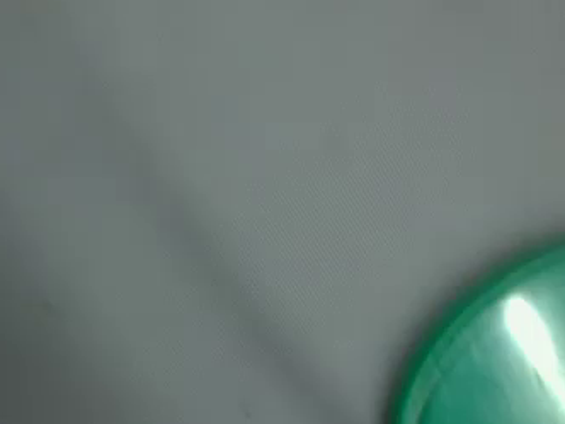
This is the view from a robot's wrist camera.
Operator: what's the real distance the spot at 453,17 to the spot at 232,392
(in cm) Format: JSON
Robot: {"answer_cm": 8.8}
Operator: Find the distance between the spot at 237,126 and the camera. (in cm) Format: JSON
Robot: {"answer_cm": 20.0}
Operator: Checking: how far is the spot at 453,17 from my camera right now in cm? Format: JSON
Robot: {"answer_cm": 20.6}
